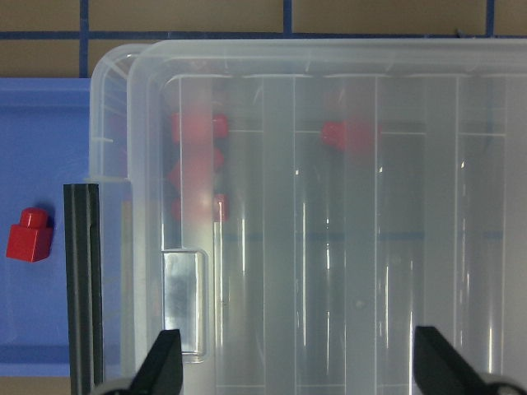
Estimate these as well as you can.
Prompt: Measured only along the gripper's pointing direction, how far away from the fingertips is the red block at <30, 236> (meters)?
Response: 0.256 m

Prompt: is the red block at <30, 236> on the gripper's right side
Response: no

